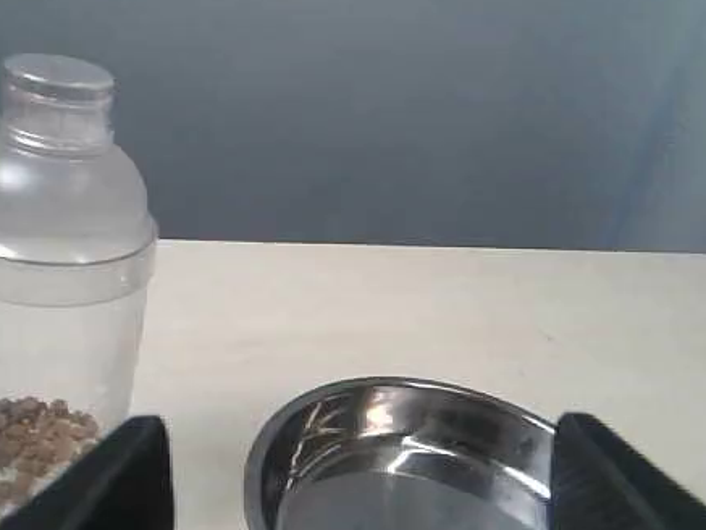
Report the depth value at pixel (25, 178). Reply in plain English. Depth: 302 millimetres.
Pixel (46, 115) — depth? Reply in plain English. Close to 300 millimetres.
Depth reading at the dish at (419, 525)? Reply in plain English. Roughly 450 millimetres.
